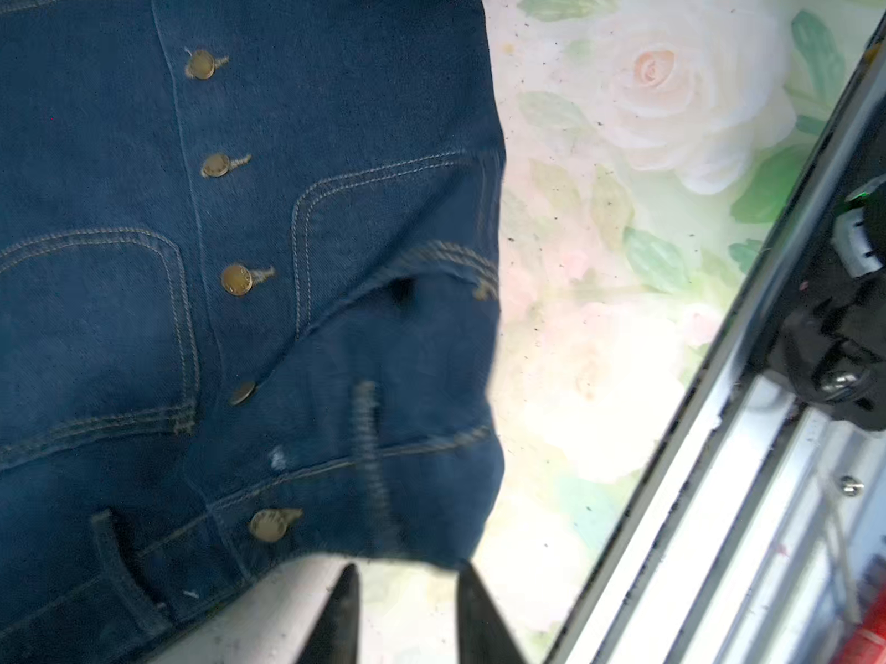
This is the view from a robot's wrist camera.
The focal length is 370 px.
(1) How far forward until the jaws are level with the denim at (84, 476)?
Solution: Something like 6.7 centimetres.
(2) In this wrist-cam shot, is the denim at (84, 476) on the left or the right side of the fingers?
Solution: That's left.
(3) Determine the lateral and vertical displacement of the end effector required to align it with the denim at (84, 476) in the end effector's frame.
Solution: Move the gripper 15.2 centimetres left and 4.1 centimetres down.
